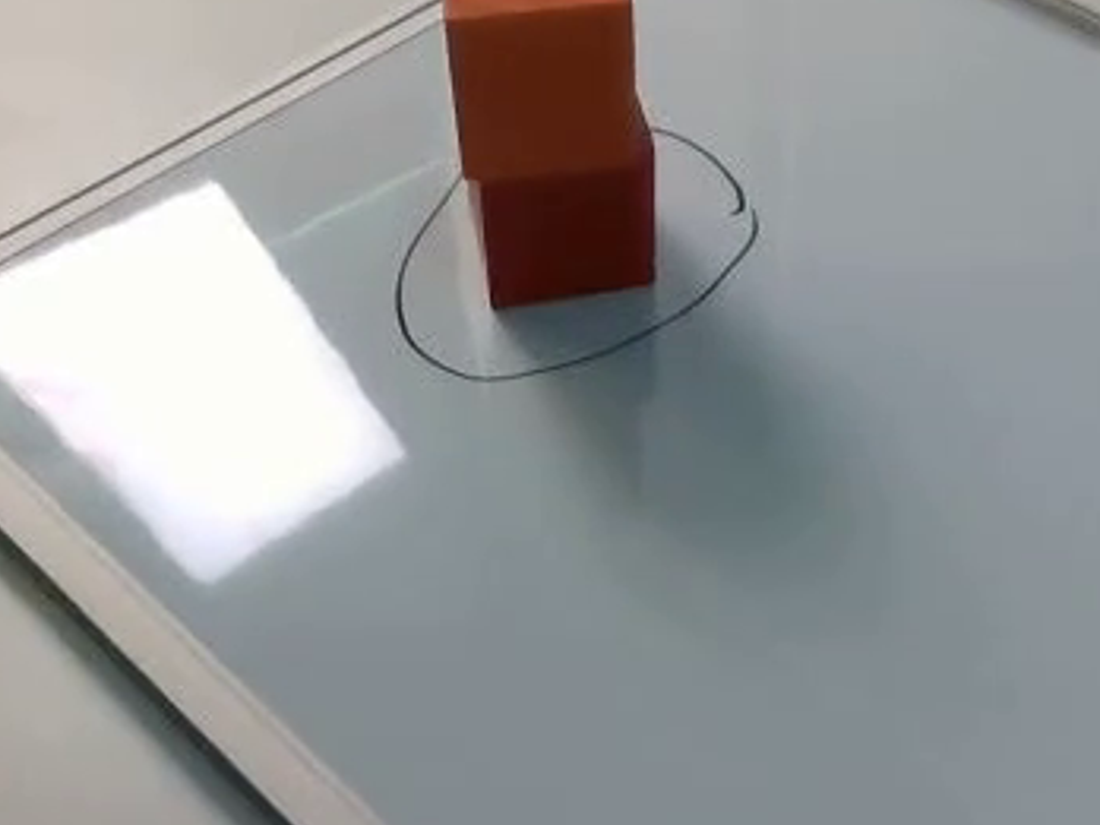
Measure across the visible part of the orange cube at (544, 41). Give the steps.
Physical size ≈ 4.7 cm
Endpoints: (450, 53), (633, 31)
Size in pixels = sqrt((633 - 450)^2 + (53 - 31)^2) = 184 px
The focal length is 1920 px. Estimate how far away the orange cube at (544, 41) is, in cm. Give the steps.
Depth = focal length * physical size / size in pixels = 1920 * 4.7 / 184 = 49.0 cm
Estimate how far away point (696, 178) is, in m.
0.61
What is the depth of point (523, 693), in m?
0.48
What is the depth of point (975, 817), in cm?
44.3
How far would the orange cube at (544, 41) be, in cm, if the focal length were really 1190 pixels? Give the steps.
Depth = focal length * physical size / size in pixels = 1190 * 4.7 / 184 = 30.4 cm
